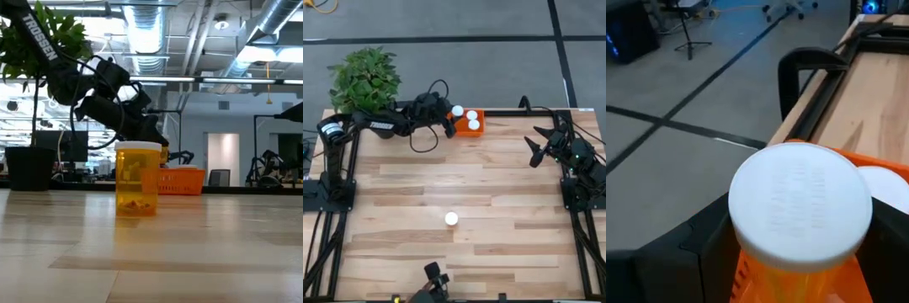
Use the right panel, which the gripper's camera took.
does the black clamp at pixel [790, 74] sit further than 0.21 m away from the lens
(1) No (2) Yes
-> 2
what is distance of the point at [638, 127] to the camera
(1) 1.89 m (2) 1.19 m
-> 1
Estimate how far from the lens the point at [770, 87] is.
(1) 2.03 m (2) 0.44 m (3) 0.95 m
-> 1
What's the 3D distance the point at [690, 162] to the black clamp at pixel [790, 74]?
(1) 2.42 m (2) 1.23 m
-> 2
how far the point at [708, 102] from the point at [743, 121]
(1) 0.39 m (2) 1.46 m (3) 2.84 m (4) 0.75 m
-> 1
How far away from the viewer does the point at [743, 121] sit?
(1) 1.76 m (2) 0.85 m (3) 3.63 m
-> 1
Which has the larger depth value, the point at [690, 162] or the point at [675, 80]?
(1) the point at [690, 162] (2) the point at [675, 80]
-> 2
